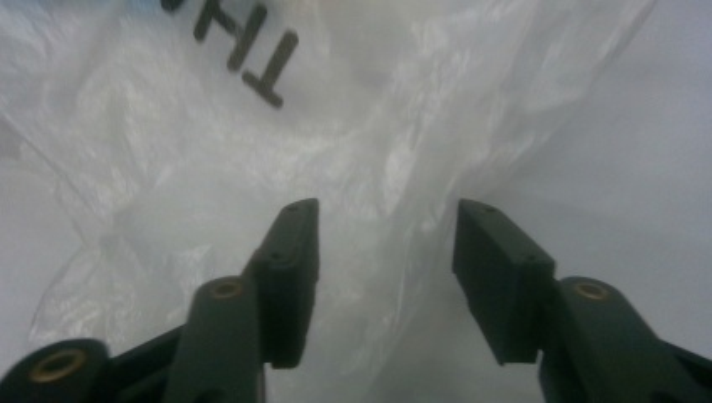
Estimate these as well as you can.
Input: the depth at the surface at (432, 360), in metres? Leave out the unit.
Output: 0.129
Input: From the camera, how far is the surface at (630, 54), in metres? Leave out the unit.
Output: 0.146
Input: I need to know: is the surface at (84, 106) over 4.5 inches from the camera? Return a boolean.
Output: true
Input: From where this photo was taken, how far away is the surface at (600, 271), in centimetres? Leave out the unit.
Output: 12.7
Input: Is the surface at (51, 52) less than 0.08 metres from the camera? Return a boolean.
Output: false
